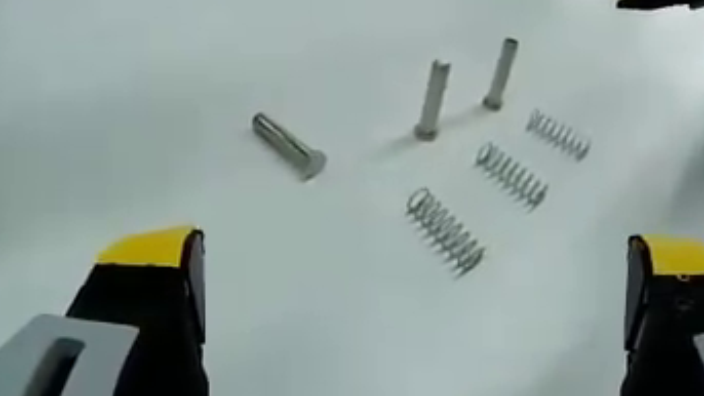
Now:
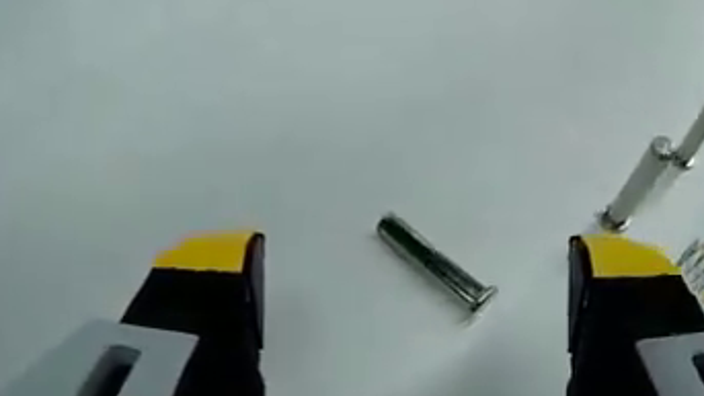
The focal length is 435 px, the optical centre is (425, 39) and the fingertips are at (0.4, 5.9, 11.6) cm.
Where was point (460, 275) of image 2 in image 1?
[304, 146]
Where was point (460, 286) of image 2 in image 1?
[303, 152]
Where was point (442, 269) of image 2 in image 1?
[293, 144]
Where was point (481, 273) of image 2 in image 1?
[320, 152]
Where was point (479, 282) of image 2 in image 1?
[314, 149]
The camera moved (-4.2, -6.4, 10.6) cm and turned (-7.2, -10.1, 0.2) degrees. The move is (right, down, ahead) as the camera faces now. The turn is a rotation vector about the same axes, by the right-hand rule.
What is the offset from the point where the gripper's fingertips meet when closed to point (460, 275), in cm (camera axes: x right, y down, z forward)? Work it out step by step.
Match in image 1: (304, 146)
Lens distortion: too large to triangulate
Estimated depth ≈ 15.7 cm
Right of the camera ≈ 1.4 cm
Down from the camera ≈ 9.6 cm
From the fingertips = (right, down, depth) - fingertips = (1.4, 9.6, 15.7) - (0.4, 5.9, 11.6) = (1.0, 3.7, 4.1) cm
Between the fingers? no
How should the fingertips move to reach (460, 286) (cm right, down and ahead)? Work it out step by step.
Match in image 1: (303, 152)
Lens distortion: too large to triangulate
Estimated depth ≈ 15.4 cm
Right of the camera ≈ 1.4 cm
Down from the camera ≈ 9.9 cm
From the fingertips = (right, down, depth) - fingertips = (1.4, 9.9, 15.4) - (0.4, 5.9, 11.6) = (1.0, 4.0, 3.8) cm
Between the fingers? no
